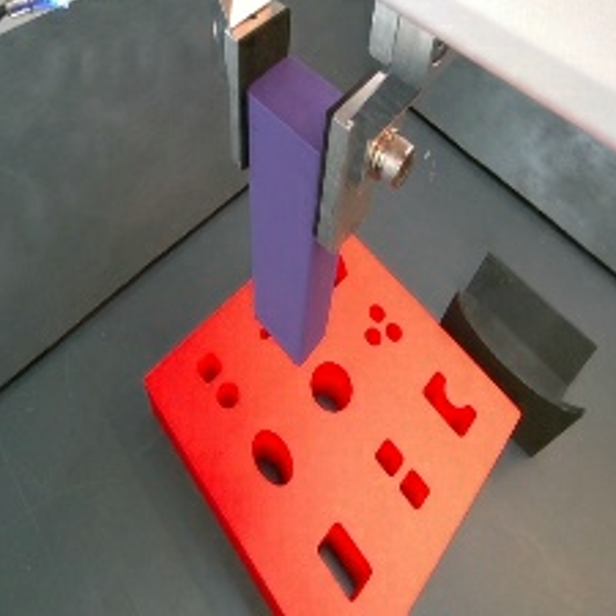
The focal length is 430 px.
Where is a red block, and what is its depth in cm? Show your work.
Pixel: (340, 477)
Edges: (230, 536), (445, 338)
Apparent size = sqrt((445 - 230)^2 + (536 - 338)^2) = 292 px
Real size: about 22.8 cm
Distance = focal length * real size / apparent size = 430 * 22.8 / 292 = 33.6 cm
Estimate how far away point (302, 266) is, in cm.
16.9
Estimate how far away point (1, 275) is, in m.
0.381
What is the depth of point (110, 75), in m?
0.418
